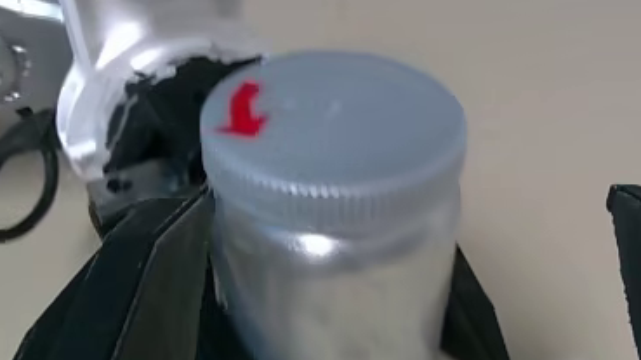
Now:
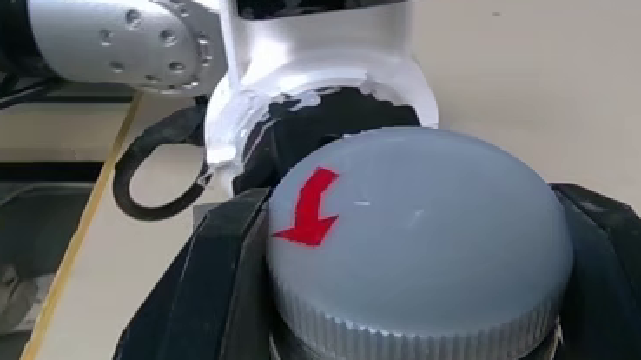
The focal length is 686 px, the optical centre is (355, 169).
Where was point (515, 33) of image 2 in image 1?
[365, 18]
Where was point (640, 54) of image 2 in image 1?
[483, 23]
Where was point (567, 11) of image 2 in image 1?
out of view
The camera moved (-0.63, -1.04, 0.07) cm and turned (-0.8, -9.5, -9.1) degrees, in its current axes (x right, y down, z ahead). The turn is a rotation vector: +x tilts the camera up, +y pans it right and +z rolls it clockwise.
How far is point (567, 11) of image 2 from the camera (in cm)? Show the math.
In image 1: out of view, so can't triangulate
Depth by eye ~ 46.7 cm
